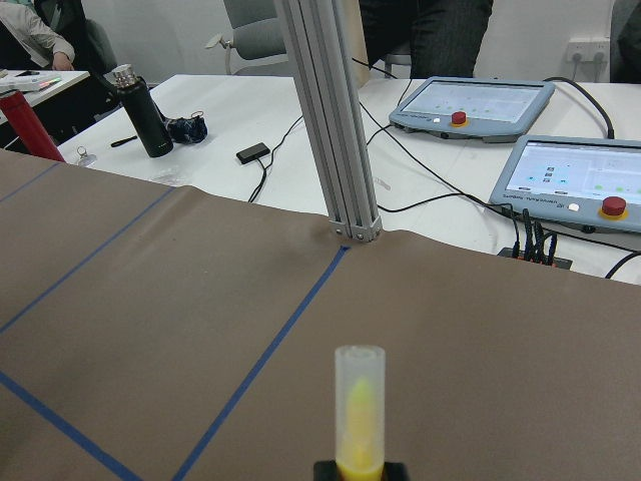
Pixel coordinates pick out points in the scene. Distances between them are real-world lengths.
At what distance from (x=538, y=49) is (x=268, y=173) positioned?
176.9 cm

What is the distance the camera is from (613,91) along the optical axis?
96.7 centimetres

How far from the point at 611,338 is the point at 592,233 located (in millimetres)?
280

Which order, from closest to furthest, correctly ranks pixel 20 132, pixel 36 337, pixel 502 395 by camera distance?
pixel 502 395, pixel 36 337, pixel 20 132

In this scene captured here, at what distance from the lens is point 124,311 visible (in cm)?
62.8

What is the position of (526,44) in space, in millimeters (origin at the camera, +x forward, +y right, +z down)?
(2181, 973, -918)

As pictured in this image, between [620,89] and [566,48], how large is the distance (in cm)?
135.0

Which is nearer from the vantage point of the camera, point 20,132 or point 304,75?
point 304,75

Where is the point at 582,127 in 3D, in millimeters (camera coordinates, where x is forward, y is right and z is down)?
(893, 507, -215)

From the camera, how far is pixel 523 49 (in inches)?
86.70

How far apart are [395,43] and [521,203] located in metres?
0.91

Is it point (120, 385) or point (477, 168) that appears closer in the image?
point (120, 385)

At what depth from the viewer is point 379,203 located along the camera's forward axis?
0.86 m

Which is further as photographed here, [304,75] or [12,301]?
[12,301]

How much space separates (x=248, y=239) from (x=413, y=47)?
0.95 metres

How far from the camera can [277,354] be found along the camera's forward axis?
517 mm

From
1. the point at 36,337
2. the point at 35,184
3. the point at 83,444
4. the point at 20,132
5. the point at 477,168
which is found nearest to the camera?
the point at 83,444

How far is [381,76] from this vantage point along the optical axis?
1.31 m

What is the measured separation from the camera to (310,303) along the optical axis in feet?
1.85

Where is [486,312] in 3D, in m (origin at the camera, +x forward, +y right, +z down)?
(0.496, 0.178, 0.079)

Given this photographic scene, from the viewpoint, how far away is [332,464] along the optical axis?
0.15 metres

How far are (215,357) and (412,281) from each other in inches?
9.72

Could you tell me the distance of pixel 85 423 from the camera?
50.4 centimetres
